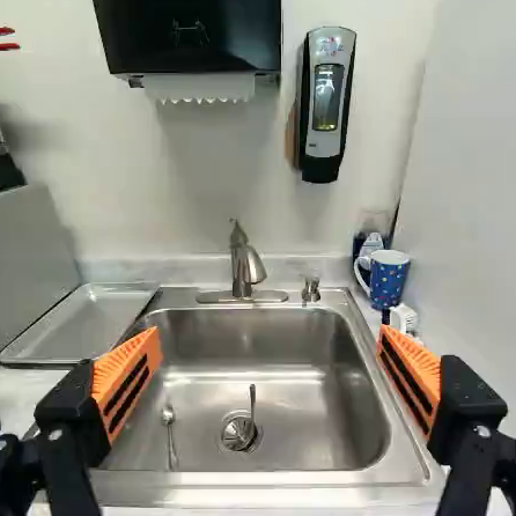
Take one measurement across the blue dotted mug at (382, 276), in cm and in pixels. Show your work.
Actual size: about 15.3 cm
Edge pixels: (373, 308), (390, 250)
Size in the image = sqrt((390 - 373)^2 + (308 - 250)^2) = 60 px
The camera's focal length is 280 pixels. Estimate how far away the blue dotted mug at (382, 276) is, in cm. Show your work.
Distance = focal length * actual size / size in the image = 280 * 15.3 / 60 = 71.4 cm
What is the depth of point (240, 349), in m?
0.783
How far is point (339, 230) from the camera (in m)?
0.817
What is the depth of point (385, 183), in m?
0.743
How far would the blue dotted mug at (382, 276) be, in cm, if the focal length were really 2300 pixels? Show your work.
Distance = focal length * actual size / size in the image = 2300 * 15.3 / 60 = 586.5 cm
